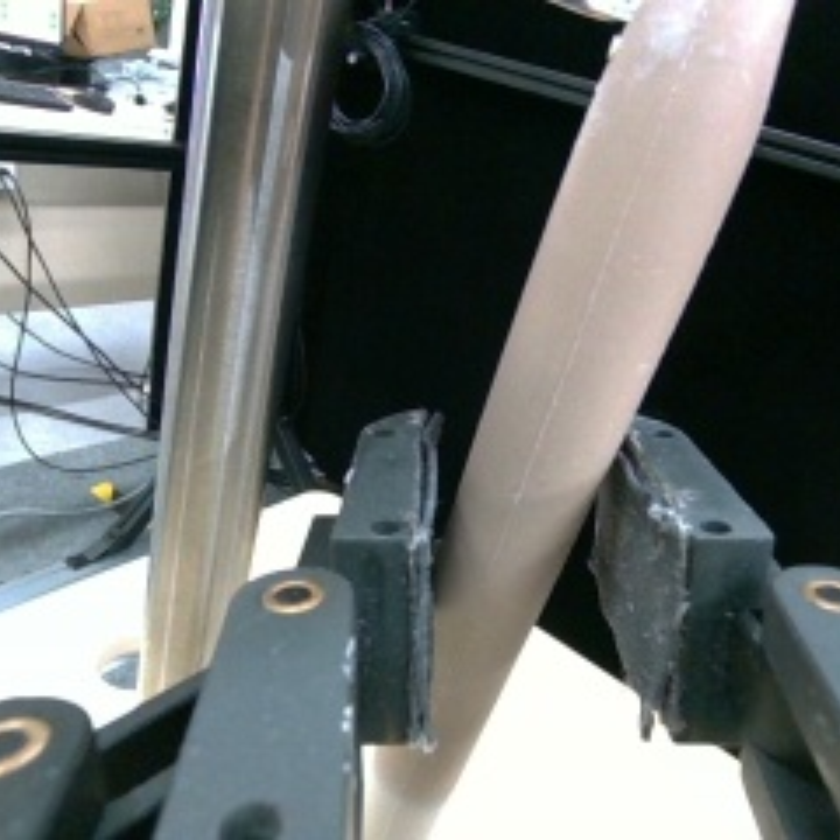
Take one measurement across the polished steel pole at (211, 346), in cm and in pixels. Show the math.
True size ≈ 1.6 cm
Edges: (171, 342), (278, 353)
Size in the image = sqrt((278 - 171)^2 + (353 - 342)^2) = 108 px
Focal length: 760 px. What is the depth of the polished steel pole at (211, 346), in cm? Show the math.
Depth = focal length * true size / size in the image = 760 * 1.6 / 108 = 11.3 cm
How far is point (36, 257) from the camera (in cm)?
144.9
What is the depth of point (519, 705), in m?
0.522
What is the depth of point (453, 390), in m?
1.284
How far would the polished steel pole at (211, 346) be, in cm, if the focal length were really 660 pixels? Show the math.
Depth = focal length * true size / size in the image = 660 * 1.6 / 108 = 9.8 cm
